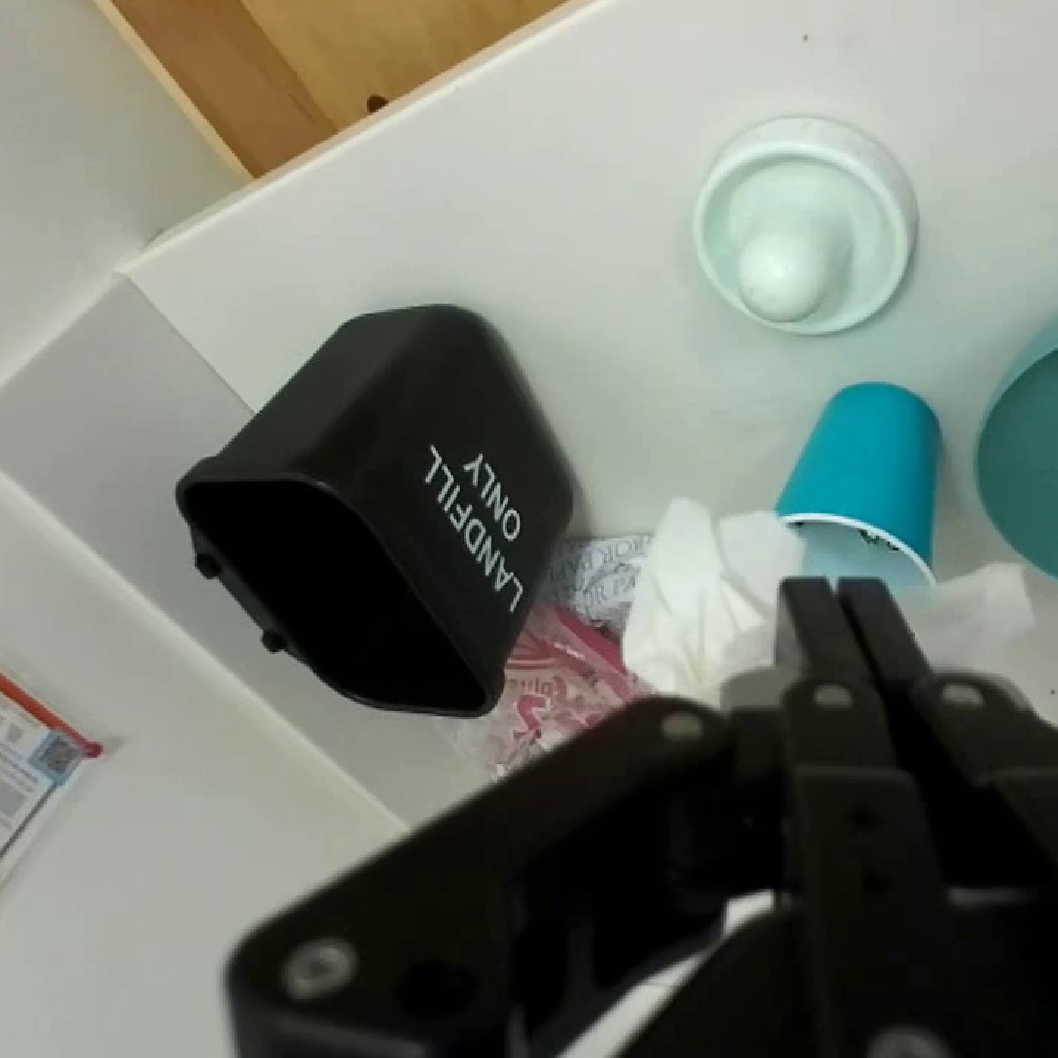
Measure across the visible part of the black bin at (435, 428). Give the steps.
Real size ~ 18.6 cm
Edge pixels: (283, 386), (518, 633)
Size in the image = sqrt((518 - 283)**2 + (633 - 386)**2) = 341 px
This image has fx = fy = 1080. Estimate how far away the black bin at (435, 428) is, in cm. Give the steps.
Depth = focal length * real size / size in the image = 1080 * 18.6 / 341 = 58.9 cm
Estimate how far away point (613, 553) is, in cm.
70.4
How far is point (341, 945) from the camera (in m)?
0.087
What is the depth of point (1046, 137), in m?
0.436
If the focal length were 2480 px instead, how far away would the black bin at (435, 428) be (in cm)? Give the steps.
Depth = focal length * real size / size in the image = 2480 * 18.6 / 341 = 135.3 cm
